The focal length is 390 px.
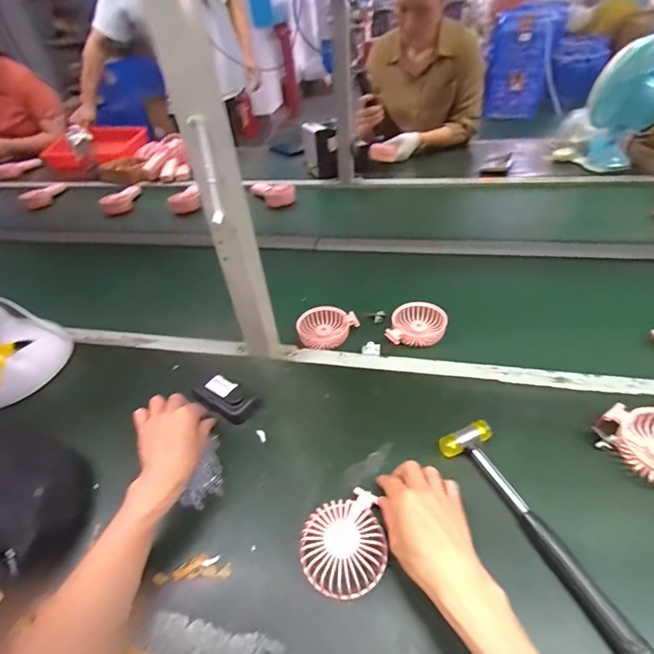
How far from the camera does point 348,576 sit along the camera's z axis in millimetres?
374

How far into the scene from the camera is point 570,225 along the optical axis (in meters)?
1.179

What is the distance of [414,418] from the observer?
1.671ft

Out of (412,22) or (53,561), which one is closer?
(53,561)

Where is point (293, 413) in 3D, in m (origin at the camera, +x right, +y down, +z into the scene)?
(-0.047, 0.122, 0.548)

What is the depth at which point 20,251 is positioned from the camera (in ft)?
3.327

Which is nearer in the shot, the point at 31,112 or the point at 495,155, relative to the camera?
the point at 495,155

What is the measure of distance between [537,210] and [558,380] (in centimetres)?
82.7

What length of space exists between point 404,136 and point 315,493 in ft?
3.952

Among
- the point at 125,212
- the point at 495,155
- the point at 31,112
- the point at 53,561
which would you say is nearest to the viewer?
the point at 53,561

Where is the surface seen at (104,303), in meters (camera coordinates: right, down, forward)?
(-0.649, -0.069, 1.144)

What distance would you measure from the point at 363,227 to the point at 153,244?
615 millimetres

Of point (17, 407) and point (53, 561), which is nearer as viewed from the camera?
point (53, 561)

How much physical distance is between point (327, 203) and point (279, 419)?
813 millimetres

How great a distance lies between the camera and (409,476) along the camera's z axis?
0.415 meters

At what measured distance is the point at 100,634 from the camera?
1.189 ft

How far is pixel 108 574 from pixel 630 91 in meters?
1.395

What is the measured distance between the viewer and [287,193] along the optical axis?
1130 mm

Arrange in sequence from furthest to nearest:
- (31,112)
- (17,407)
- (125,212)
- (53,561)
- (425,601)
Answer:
(31,112), (125,212), (17,407), (53,561), (425,601)

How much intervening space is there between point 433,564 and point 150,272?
105.6cm

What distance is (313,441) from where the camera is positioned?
20.31 inches

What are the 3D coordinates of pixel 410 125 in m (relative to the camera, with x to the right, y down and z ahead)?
(0.301, -0.728, 1.412)

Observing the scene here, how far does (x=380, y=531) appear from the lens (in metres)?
0.400
